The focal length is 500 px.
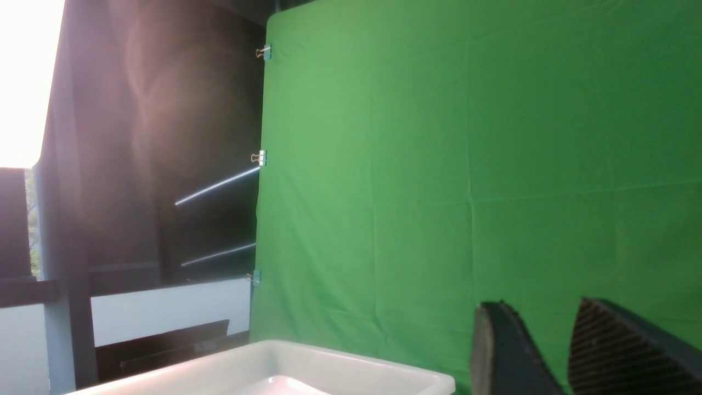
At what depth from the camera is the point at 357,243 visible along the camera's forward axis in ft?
2.92

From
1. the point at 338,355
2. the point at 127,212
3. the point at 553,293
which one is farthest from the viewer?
the point at 127,212

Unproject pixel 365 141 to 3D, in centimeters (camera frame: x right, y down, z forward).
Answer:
(0.7, -11.8, 89.5)

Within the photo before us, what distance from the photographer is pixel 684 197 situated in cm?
60.4

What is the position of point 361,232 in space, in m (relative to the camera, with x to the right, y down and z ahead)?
(0.000, 0.046, 0.885)

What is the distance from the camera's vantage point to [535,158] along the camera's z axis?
0.71m

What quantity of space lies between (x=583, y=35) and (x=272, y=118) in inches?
23.97

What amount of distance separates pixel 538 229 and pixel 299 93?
0.55 meters

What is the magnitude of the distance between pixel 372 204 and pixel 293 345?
30.2cm

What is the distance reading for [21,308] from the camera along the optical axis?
64.72 inches

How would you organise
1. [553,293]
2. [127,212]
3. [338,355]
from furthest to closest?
1. [127,212]
2. [338,355]
3. [553,293]

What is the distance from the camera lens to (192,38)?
1.33 m

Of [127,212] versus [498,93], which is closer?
[498,93]

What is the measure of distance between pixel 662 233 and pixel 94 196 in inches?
58.39

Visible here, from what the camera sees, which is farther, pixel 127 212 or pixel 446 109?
pixel 127 212

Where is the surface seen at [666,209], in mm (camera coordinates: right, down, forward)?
(374, 4, 614)

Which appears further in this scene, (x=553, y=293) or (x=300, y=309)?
(x=300, y=309)

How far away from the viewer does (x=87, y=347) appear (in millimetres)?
1564

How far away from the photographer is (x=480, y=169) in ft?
2.49

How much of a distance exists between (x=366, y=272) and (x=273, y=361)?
25.0 centimetres

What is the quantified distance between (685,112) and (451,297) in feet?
1.31

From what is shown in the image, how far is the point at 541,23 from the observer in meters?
0.73

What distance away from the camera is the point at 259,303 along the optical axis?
3.354ft
